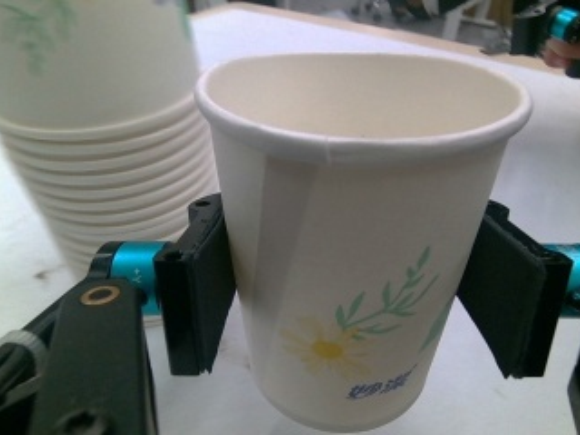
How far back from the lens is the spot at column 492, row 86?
8.1 cm
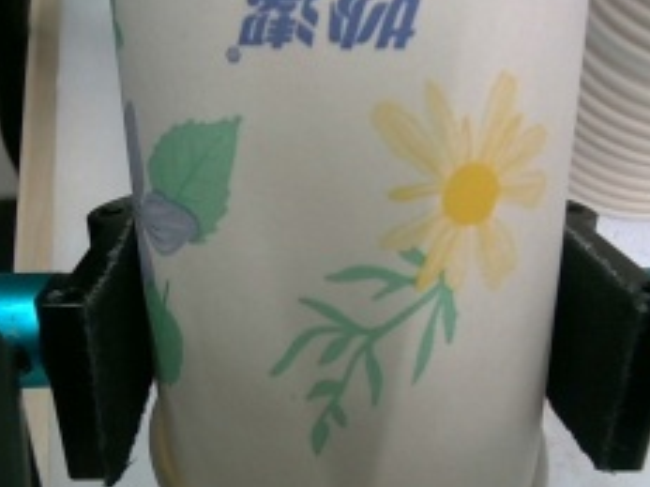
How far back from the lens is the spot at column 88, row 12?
28.3 cm
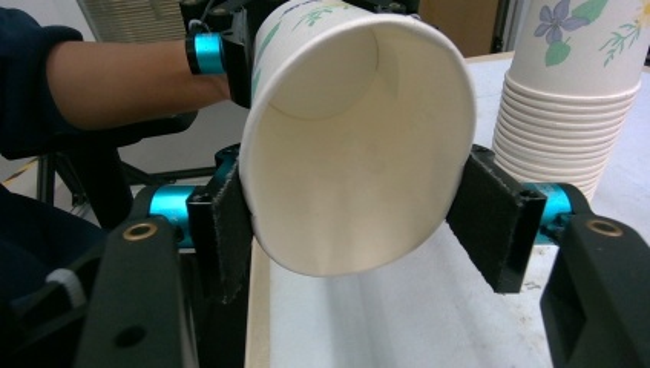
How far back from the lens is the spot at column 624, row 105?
19.1 cm
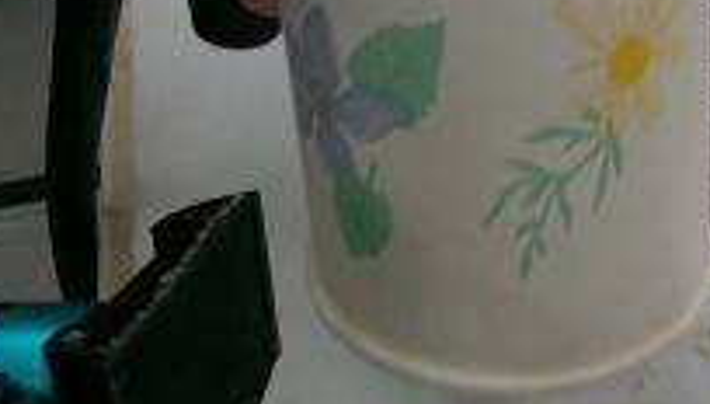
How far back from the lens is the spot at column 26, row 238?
141.4 cm
